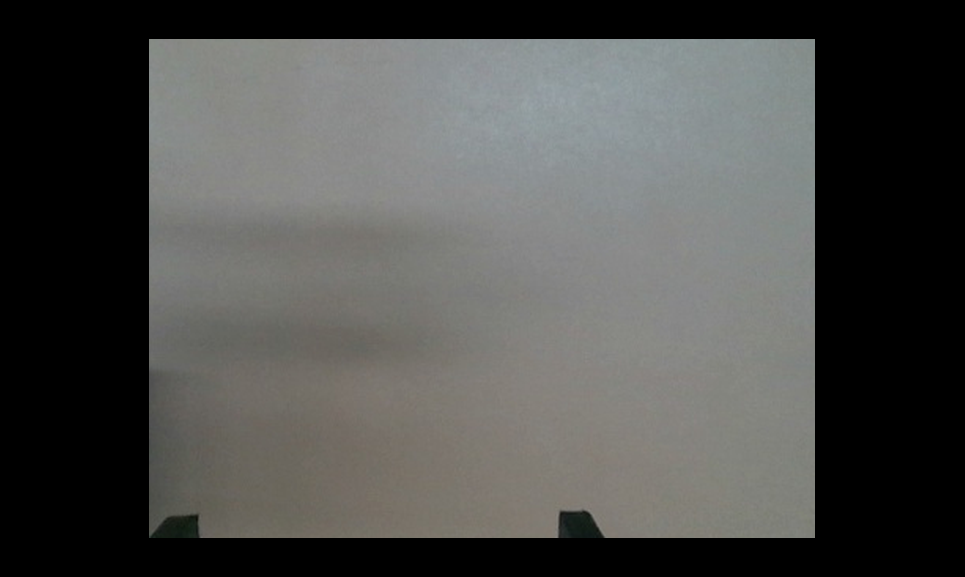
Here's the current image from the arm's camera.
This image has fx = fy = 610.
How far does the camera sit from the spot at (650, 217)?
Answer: 54.6 centimeters.
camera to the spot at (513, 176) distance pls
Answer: 53.4 centimeters.
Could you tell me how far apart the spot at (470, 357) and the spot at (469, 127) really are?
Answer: 20.7 centimeters.
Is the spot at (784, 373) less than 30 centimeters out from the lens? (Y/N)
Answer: N.
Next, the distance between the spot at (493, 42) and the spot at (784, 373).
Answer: 39.4 centimeters.
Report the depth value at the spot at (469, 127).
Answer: 52.4 centimeters.
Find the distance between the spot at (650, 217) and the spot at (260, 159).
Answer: 34.5 centimeters.
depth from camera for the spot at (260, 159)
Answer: 52.3 centimeters.
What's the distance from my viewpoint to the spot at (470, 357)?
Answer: 57.0 centimeters.
